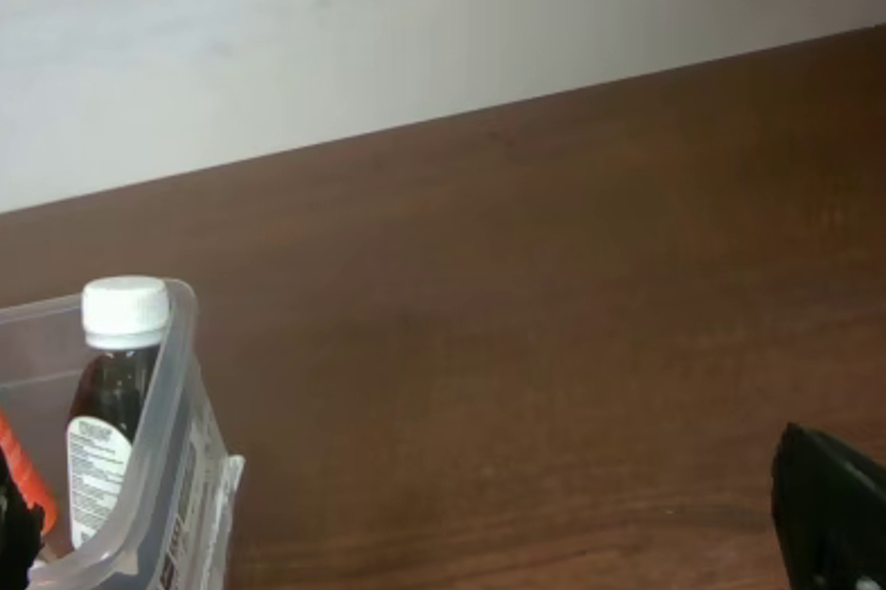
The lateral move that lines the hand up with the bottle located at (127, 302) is 8.5 centimetres left.
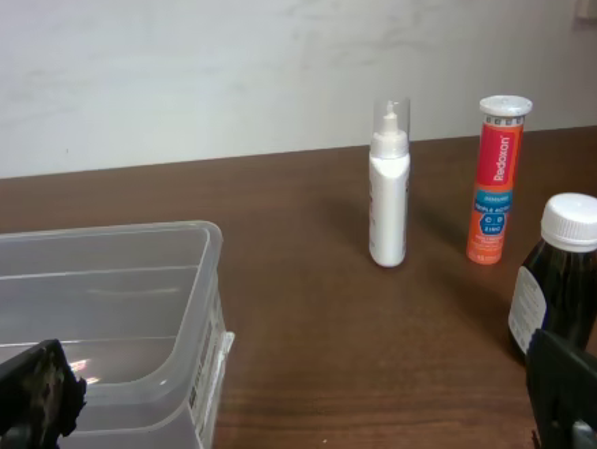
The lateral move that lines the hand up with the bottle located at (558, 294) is 15.7 centimetres right.
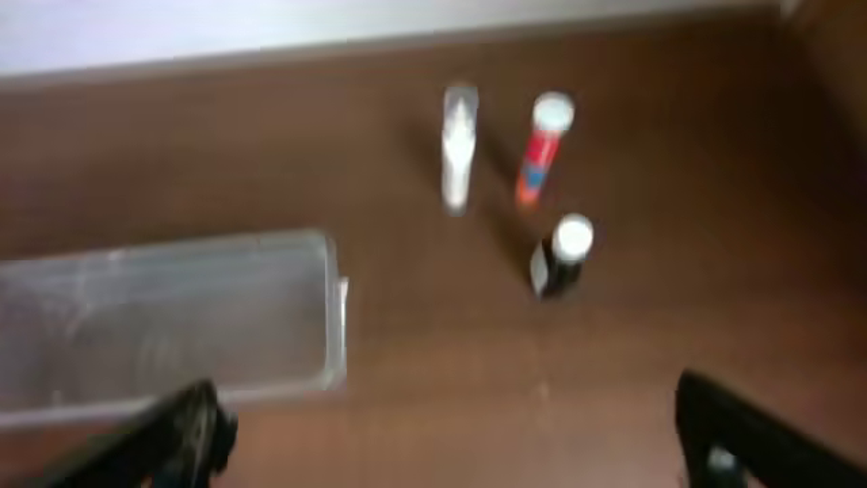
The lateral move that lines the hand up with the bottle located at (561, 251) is 10.7 centimetres right.
